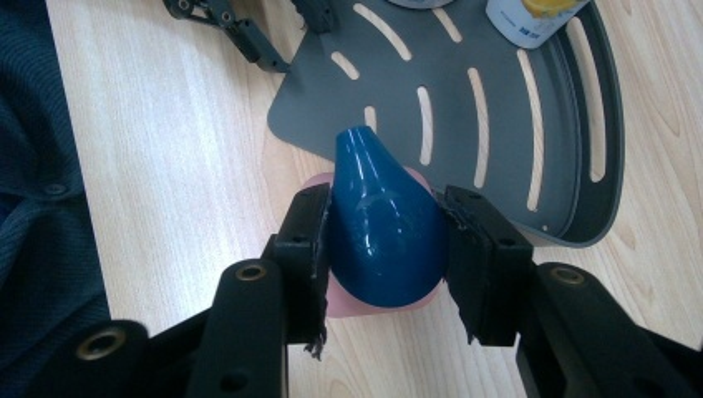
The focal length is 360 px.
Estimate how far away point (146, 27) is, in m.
0.248
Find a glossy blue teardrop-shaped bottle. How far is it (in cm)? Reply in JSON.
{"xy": [387, 236], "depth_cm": 9.3}
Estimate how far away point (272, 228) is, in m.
0.238
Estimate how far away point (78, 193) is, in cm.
25.9
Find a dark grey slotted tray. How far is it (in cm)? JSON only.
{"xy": [320, 101], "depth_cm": 24.8}
